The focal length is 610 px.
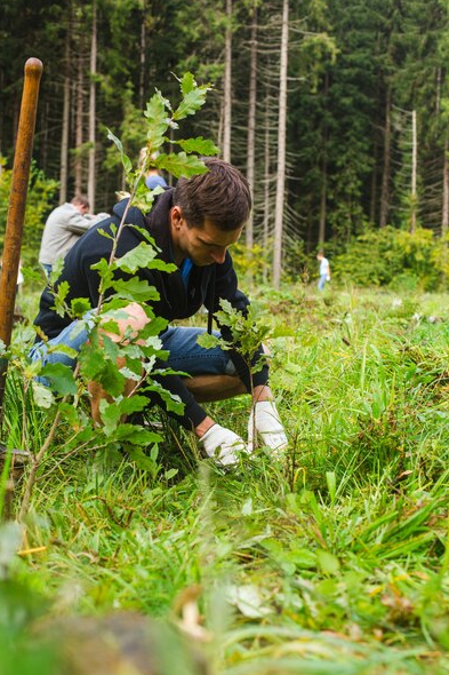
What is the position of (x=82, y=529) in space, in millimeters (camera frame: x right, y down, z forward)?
(-387, 523, 1665)

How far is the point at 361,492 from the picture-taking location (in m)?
1.96

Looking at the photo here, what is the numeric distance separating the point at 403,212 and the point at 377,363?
2774 cm

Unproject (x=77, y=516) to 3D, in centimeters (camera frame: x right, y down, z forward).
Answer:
(-43, 53, 180)

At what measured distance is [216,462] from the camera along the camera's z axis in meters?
2.34

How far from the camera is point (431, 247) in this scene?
24058 millimetres

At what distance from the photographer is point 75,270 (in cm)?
249

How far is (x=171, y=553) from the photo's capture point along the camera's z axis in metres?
1.43

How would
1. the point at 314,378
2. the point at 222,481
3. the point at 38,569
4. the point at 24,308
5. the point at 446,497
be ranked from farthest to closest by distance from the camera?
the point at 24,308 → the point at 314,378 → the point at 222,481 → the point at 446,497 → the point at 38,569

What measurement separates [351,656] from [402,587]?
456mm

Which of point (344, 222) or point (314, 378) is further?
point (344, 222)

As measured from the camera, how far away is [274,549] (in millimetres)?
1499

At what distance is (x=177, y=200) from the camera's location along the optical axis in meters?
2.48

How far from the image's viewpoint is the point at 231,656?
92 cm

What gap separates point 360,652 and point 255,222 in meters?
27.4

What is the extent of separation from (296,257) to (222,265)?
1906 centimetres

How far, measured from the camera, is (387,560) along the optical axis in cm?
149

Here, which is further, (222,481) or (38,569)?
(222,481)

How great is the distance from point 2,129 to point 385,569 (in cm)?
2795

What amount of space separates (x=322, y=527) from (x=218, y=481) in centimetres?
70

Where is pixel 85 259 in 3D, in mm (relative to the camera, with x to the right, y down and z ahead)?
(-550, -309, 2414)

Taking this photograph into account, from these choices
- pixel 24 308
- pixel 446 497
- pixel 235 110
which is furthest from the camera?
pixel 235 110

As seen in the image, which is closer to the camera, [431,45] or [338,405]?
[338,405]
